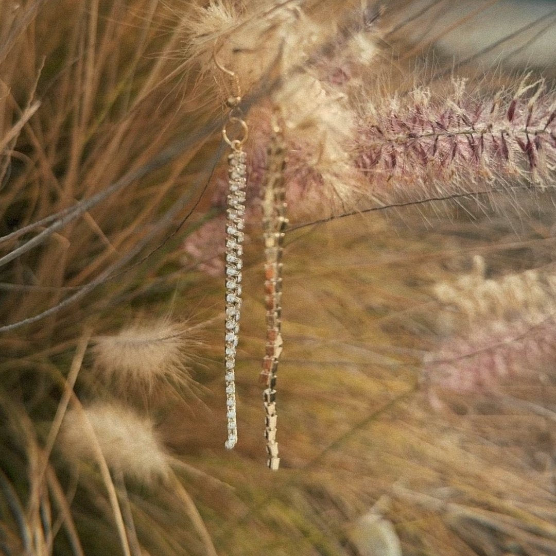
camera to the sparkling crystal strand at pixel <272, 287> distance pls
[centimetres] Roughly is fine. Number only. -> 18
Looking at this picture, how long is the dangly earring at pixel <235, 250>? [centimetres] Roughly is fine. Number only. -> 9
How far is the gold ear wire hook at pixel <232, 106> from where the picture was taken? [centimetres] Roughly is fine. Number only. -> 17
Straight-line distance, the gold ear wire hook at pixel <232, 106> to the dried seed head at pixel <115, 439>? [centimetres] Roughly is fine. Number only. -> 8
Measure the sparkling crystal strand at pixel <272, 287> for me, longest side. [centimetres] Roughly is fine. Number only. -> 7
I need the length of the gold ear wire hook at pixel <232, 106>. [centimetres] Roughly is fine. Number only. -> 2
